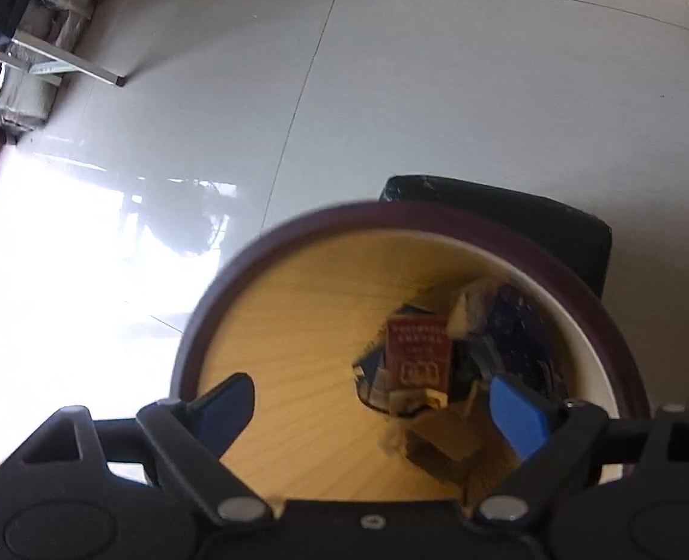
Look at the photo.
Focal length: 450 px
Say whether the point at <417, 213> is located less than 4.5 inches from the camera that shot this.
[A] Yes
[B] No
B
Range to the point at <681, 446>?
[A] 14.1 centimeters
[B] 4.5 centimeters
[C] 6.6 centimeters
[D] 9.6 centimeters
C
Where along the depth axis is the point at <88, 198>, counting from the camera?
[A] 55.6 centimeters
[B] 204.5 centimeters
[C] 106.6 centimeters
C
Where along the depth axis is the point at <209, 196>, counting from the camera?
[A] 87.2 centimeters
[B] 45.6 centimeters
A
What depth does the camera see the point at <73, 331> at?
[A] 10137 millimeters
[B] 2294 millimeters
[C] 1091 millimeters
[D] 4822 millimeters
C
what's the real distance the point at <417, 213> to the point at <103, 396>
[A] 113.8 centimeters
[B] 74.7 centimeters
A
